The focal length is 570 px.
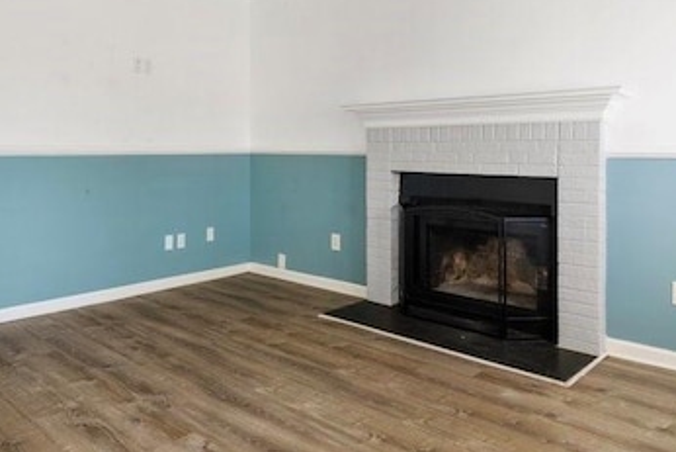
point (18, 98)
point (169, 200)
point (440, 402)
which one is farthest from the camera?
point (169, 200)

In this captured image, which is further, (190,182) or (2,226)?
(190,182)

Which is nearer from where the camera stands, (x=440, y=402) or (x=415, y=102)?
(x=440, y=402)

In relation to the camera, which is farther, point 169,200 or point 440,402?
point 169,200

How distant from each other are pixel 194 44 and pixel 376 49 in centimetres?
154

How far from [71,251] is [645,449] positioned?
11.1ft

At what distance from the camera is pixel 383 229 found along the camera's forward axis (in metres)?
4.25

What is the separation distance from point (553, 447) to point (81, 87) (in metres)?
3.48

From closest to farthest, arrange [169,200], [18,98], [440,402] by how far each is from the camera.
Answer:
[440,402]
[18,98]
[169,200]

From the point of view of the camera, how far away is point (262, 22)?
4.99 metres

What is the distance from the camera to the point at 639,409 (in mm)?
2924

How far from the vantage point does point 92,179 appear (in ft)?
13.0

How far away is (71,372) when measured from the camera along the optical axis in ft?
9.41

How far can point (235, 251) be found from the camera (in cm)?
516

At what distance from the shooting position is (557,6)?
11.6 ft

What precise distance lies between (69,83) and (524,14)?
10.1 feet

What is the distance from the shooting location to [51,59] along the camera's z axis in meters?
3.61

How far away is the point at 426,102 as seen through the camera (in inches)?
149

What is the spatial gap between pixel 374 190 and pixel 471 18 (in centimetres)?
134

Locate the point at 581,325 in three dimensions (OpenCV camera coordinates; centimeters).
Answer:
(130, 52, 356)

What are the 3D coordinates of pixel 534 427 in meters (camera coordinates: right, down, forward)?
(0.78, 0.81, 2.68)

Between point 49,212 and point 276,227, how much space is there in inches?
77.7

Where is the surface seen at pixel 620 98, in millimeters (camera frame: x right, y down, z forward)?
(1494, -714, 3364)
